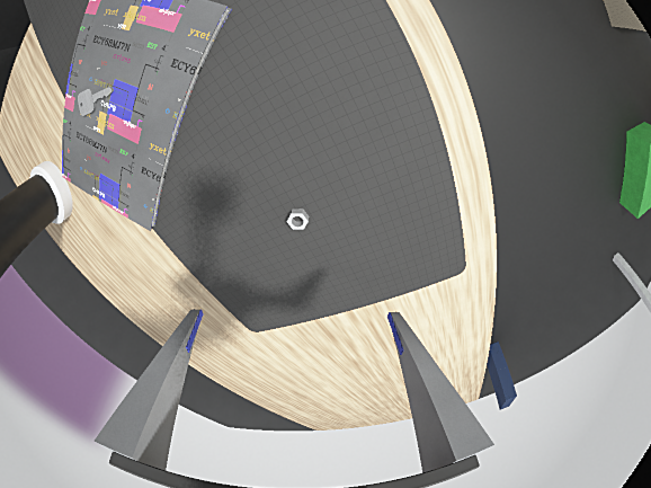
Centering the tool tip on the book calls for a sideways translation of 13 centimeters left.
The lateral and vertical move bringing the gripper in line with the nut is 0 centimeters right and 1 centimeter up.
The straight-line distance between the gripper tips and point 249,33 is 19 centimeters.
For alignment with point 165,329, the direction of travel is left.
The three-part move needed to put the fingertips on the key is 19 centimeters left, 15 centimeters up and 9 centimeters forward.
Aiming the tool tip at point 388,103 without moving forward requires 7 centimeters right and 11 centimeters up.
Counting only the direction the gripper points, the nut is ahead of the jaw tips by 10 centimeters.
